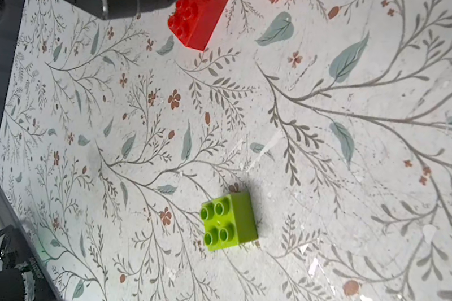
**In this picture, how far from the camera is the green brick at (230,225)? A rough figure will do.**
26 centimeters

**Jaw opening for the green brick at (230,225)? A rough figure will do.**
4 centimeters

